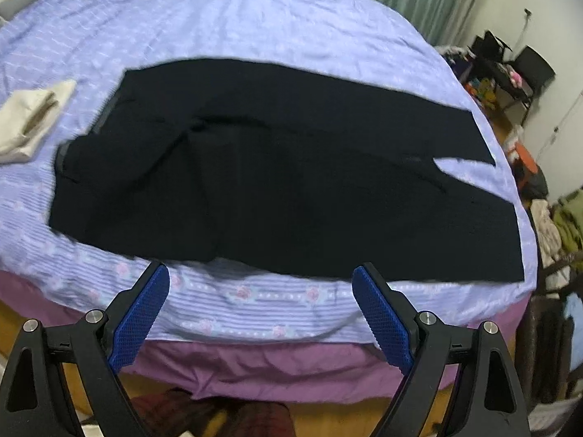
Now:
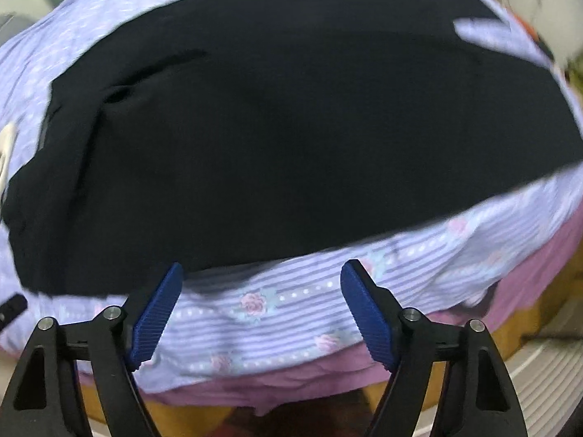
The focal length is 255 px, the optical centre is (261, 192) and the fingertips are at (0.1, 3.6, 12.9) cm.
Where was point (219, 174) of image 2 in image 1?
[251, 211]
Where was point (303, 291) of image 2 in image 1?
[274, 295]
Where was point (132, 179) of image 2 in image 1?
[192, 191]
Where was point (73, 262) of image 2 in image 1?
[114, 226]
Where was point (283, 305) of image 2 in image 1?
[260, 300]
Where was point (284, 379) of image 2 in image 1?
[236, 360]
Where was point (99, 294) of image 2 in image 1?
[126, 255]
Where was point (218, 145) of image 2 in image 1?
[257, 194]
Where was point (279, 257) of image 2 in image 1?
[268, 269]
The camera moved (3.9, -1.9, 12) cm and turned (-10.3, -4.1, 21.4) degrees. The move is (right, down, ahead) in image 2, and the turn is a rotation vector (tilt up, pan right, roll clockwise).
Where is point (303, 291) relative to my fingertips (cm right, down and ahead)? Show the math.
Same point in image 1: (274, 295)
Lens distortion: small
Without the rotation = (274, 295) rotated by (10.3, 4.1, -21.4) degrees = (318, 232)
Disparity in y = 232 − 291 = -59 px
Pixels from centre = 232 − 192 = 40 px
Depth = (focal length × move down − pixels from centre × move ahead) / disparity = (255 × (-1.9) − 40 × 12) / (-59) = (-484.5 − 480) / (-59) = -964.5 / (-59) = 16.3 cm
Right of the camera ≈ 2.8 cm
Down from the camera ≈ 6.8 cm
From the fingertips = (right, down, depth) − fingertips = (2.8, 6.8, 16.3) − (0.1, 3.6, 12.9) = (2.7, 3.2, 3.4) cm
If I closed now, would that point be between the fingertips? no
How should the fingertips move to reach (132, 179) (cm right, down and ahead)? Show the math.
Same point in image 1: (192, 191)
Lens distortion: too large to triangulate
Depth ≈ 18.9 cm
Right of the camera ≈ -10.5 cm
Down from the camera ≈ -1.1 cm
From the fingertips = (right, down, depth) − fingertips = (-10.5, -1.1, 18.9) − (0.1, 3.6, 12.9) = (-10.6, -4.7, 6.0) cm
If I closed now, would that point be between the fingertips? no
